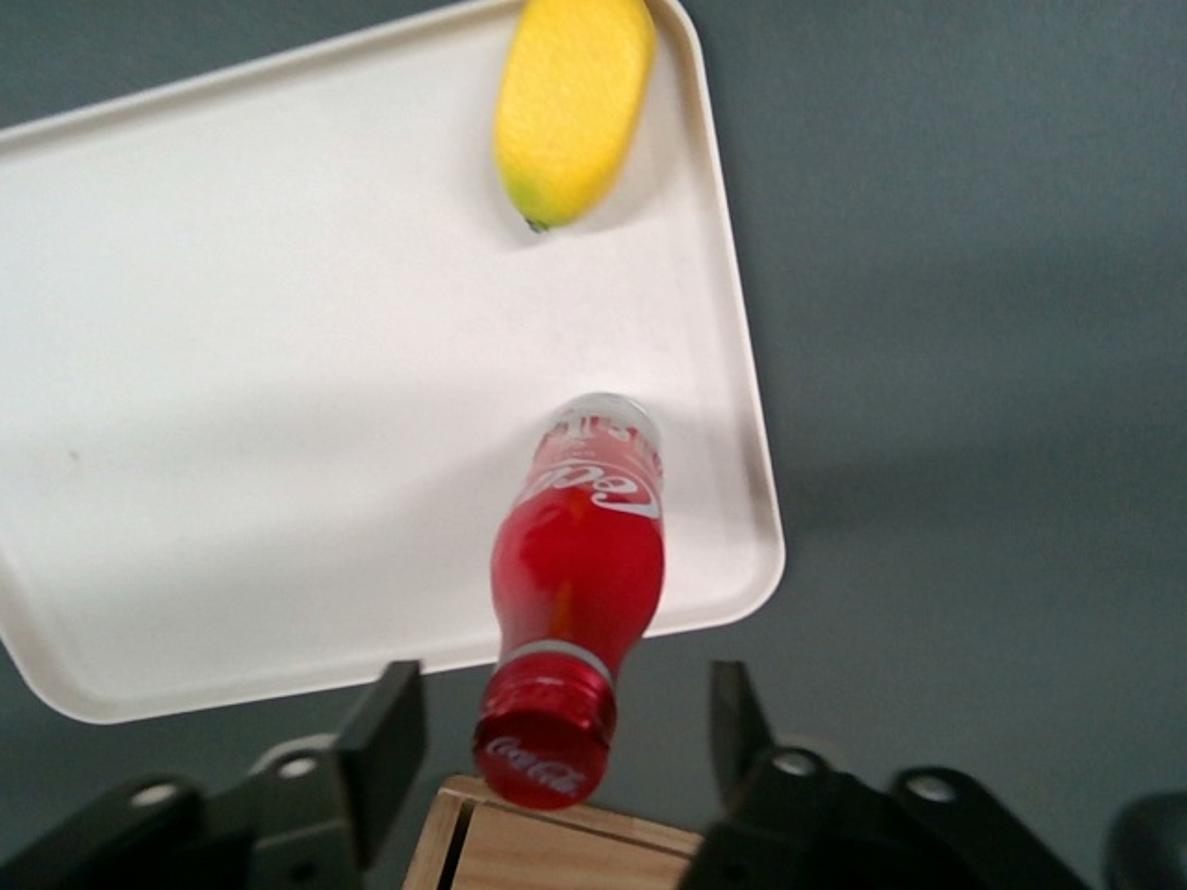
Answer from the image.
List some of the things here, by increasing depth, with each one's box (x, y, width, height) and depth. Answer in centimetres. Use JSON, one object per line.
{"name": "red coca-cola bottle", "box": [475, 393, 189, 415], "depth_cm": 18.2}
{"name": "yellow mango", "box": [493, 0, 164, 230], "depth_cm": 22.8}
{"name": "white tray", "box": [0, 0, 785, 723], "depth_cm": 30.0}
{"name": "wooden box", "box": [402, 775, 299, 115], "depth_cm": 33.4}

